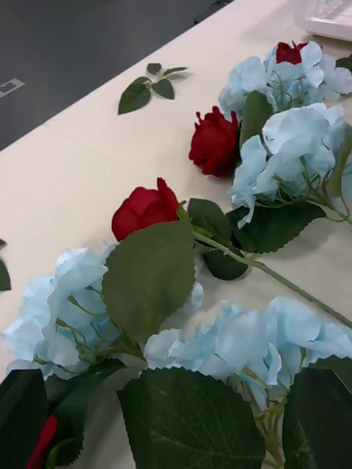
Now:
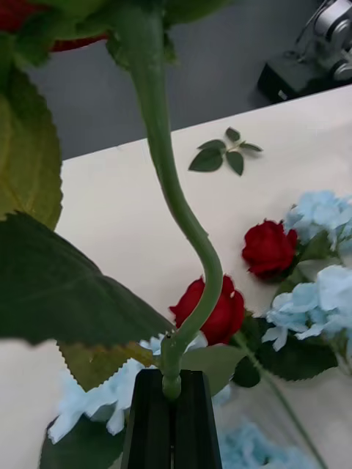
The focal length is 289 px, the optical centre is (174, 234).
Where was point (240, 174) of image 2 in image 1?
[172, 97]
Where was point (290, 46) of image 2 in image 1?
out of view
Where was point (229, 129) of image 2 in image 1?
[149, 64]
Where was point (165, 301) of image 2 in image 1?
hidden
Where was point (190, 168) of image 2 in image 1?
[119, 113]
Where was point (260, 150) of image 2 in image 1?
[185, 68]
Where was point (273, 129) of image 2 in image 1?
[195, 47]
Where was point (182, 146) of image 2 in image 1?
[107, 98]
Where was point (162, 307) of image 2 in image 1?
hidden
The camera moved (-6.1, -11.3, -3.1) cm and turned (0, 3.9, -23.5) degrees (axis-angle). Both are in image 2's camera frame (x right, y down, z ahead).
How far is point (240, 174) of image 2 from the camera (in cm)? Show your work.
Same point in image 1: (172, 97)
Lens distortion: small
Without the rotation = (172, 97) rotated by (0, -3.9, 23.5) degrees = (208, 104)
Shift in y = 104 - 174 = -70 px
Pixels from centre = 104 - 234 = -130 px
Depth = (focal length · move down - pixels from centre · move ahead) / shift = (289 · (-11.3) - (-130) · (-3.1)) / (-70) = (-3265.7 - 403) / (-70) = -3668.7 / (-70) = 52.4 cm
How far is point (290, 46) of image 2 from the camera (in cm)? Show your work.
Same point in image 1: out of view, so can't triangulate
Estimated depth ≈ 278.6 cm
